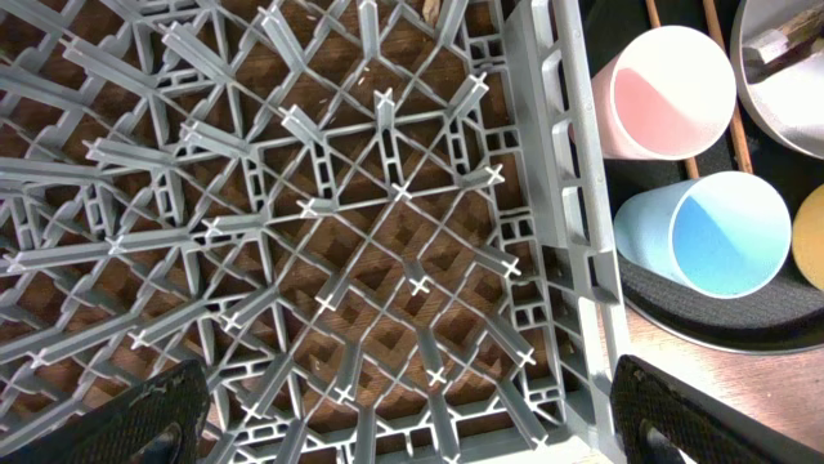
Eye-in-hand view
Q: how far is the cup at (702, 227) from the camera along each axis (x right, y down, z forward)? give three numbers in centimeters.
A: [20.7, -0.4, 29.7]
